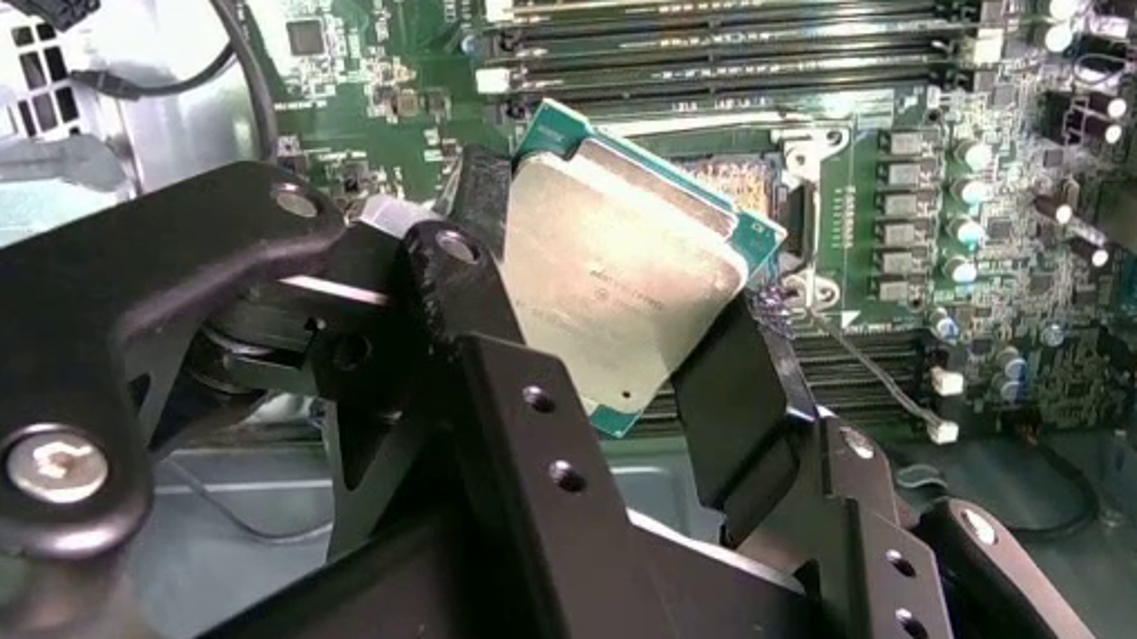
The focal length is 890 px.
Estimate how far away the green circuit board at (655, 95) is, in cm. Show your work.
Physical size: about 25.0 cm
Edges: (273, 81), (1043, 110)
Size in pixels = sqrt((1043 - 273)^2 + (110 - 81)^2) = 771 px
Depth = focal length * physical size / size in pixels = 890 * 25.0 / 771 = 28.9 cm
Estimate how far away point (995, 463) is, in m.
0.321
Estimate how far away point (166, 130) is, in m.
0.307
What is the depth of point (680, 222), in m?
0.149
